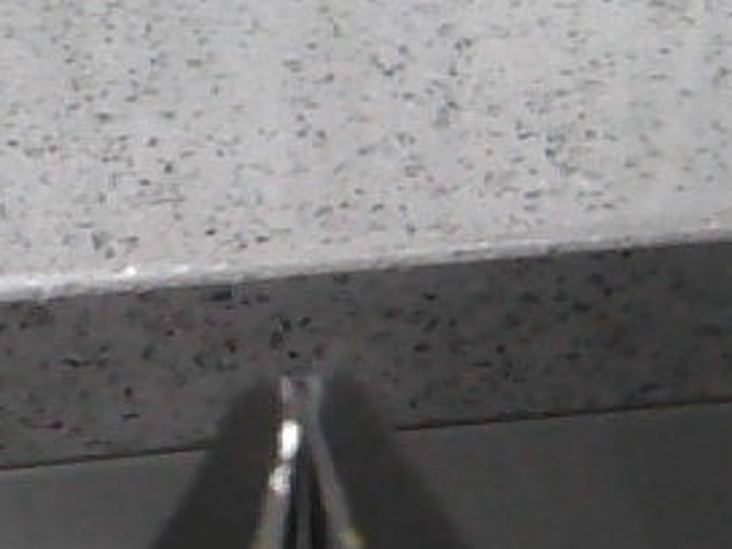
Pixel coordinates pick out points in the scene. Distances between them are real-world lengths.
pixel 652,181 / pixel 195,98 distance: 8 cm
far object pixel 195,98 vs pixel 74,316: pixel 195,98
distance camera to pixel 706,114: 22 cm
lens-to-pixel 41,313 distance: 19 cm
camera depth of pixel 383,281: 20 cm
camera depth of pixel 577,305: 21 cm
